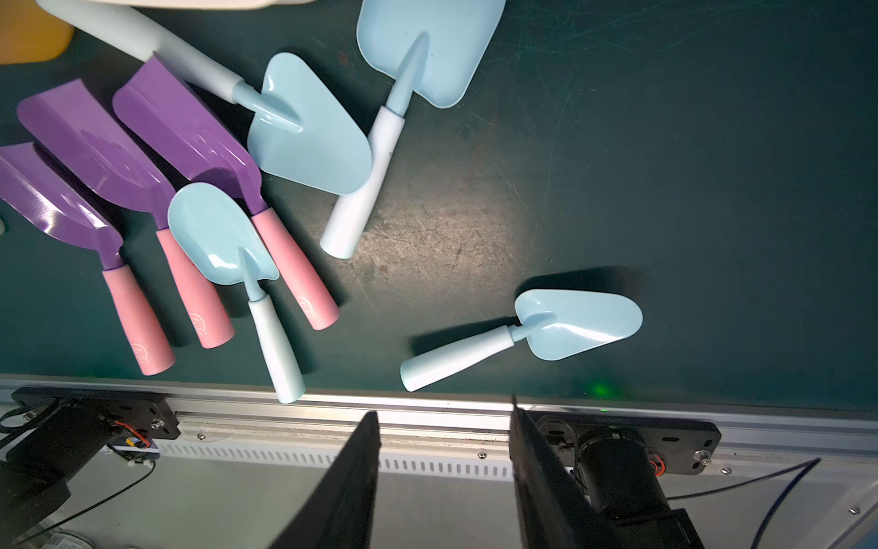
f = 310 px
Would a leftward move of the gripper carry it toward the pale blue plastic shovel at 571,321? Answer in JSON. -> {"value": false}
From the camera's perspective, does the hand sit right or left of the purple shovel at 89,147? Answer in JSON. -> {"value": "right"}
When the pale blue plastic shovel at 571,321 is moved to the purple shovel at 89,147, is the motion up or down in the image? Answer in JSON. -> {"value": "up"}
